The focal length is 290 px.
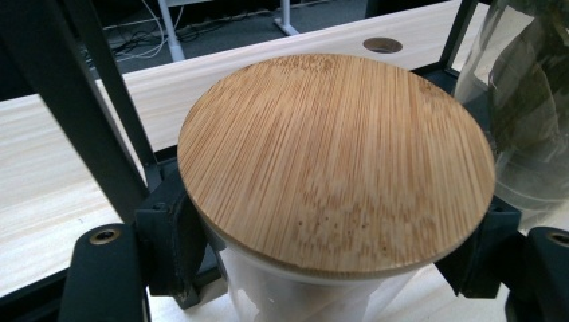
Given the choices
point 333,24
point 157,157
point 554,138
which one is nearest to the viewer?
point 554,138

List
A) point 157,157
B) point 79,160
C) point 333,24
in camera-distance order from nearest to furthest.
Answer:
point 157,157 → point 79,160 → point 333,24

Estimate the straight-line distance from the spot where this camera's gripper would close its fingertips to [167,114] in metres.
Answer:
0.215

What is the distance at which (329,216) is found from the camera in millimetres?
45

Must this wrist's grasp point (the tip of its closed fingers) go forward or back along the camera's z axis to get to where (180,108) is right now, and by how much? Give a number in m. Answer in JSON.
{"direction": "forward", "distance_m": 0.177}

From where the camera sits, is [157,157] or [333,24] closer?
[157,157]

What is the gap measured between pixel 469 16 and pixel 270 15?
2147 millimetres

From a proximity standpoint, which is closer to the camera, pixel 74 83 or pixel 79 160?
pixel 74 83

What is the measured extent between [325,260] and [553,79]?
106 millimetres

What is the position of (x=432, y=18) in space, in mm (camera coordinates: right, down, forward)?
(229, -217, 440)

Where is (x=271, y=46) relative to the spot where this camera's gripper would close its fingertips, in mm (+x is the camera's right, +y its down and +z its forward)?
(-26, -158, 271)

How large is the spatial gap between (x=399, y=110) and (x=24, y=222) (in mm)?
248

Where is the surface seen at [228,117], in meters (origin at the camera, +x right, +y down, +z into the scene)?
(-0.011, -0.009, 0.060)

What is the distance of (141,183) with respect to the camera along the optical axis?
83 millimetres

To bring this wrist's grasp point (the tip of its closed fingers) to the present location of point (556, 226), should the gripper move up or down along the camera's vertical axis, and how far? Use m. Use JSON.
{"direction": "down", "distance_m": 0.036}

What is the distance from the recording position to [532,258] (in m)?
0.057

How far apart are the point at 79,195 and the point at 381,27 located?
0.420 metres

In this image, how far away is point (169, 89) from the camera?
31.4cm

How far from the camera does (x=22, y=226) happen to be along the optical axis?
194 millimetres

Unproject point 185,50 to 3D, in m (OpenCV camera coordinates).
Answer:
(-0.593, -0.672, 1.767)

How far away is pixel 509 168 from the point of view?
0.115 meters

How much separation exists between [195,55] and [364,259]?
1872 millimetres

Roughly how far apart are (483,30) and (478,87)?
2.2 cm

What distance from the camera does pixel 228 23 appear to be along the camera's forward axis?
207.4 centimetres

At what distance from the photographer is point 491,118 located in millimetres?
116

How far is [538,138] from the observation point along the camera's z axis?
10.3 cm

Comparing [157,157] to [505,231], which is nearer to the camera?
[505,231]
